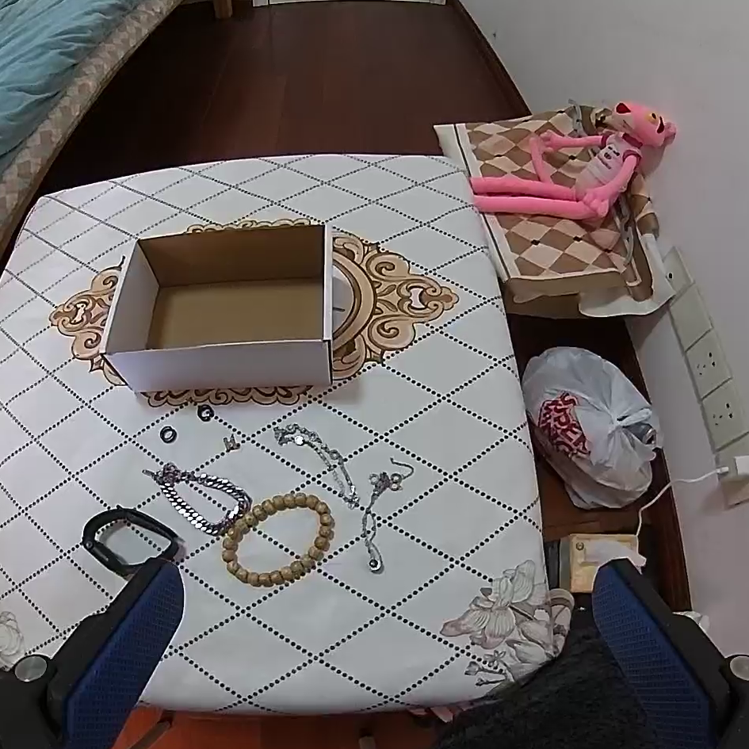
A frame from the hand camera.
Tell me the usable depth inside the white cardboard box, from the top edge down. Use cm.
roughly 6.8 centimeters

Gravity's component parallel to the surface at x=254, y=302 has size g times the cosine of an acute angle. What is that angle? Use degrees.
roughly 88 deg

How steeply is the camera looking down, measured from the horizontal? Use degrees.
roughly 62 deg

